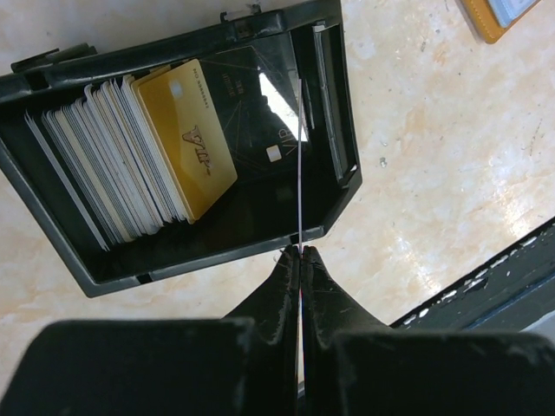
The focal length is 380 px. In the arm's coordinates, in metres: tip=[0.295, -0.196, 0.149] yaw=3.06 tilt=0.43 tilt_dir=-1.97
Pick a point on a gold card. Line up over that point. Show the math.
Gold card: pixel (174, 94)
Going straight down, the gripper lands at: (275, 152)
Error right in the image ≈ -0.058 m
Error up in the image ≈ 0.046 m
Image right, in the arm's axes = (cos(yaw), sin(yaw)) = (cos(3.06), sin(3.06)) = (-0.997, 0.082)
Image up, in the arm's axes = (-sin(yaw), cos(yaw)) = (-0.082, -0.997)
Move = error right × image right + error up × image up = -0.058 × (-0.997, 0.082) + 0.046 × (-0.082, -0.997) = (0.054, -0.051) m
Goal = tip + move = (0.295, -0.196) + (0.054, -0.051) = (0.349, -0.247) m
Length of the move = √(0.054² + (-0.051)²) = 0.074 m
Lined up before moving (within 0.02 m)? 0.074 ≥ 0.02, so no
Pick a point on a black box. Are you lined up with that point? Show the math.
Black box: pixel (248, 225)
Going straight down, the gripper lands at: (275, 152)
Error right in the image ≈ -0.022 m
Error up in the image ≈ -0.028 m
Image right, in the arm's axes = (cos(yaw), sin(yaw)) = (cos(3.06), sin(3.06)) = (-0.997, 0.082)
Image up, in the arm's axes = (-sin(yaw), cos(yaw)) = (-0.082, -0.997)
Move = error right × image right + error up × image up = -0.022 × (-0.997, 0.082) + (-0.028) × (-0.082, -0.997) = (0.024, 0.026) m
Goal = tip + move = (0.295, -0.196) + (0.024, 0.026) = (0.319, -0.170) m
Length of the move = √(0.024² + 0.026²) = 0.035 m
Lined up (within 0.02 m)? 0.035 ≥ 0.02, so no
